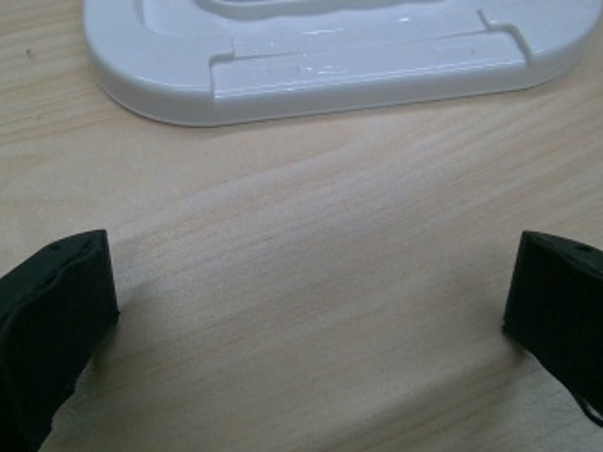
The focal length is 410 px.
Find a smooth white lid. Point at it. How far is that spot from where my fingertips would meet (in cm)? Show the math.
Where the fingertips would meet: pixel (310, 249), depth ≈ 11.2 cm
Smooth white lid: pixel (326, 57), depth ≈ 12.0 cm
Ahead = object depth - fingertip depth = 12.0 - 11.2 = 0.8 cm
Right of the fingertips ≈ 0.6 cm
Down from the fingertips ≈ -5.6 cm
Total distance = √(ahead² + right² + down²) = √(0.8² + 0.6² + (-5.6)²) = 5.7 cm
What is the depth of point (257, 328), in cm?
9.6
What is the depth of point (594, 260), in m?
0.07
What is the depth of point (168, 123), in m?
0.12
